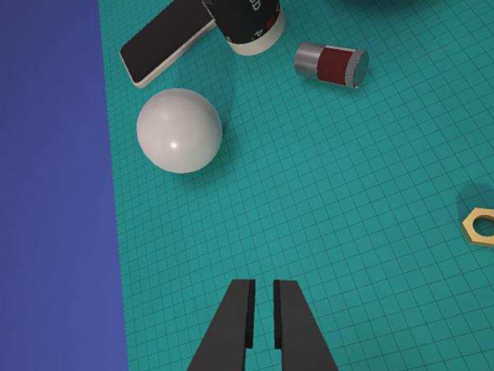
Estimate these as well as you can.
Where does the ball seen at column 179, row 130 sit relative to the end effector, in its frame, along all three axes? Left by 0.062 m, up by 0.030 m, forward by 0.124 m
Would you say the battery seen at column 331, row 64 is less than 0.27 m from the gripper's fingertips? Yes
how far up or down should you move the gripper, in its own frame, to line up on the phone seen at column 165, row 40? Up by 0.088 m
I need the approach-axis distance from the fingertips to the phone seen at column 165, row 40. 0.281 m
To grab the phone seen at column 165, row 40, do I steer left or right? Left
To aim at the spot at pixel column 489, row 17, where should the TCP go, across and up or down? Right by 0.154 m, up by 0.101 m
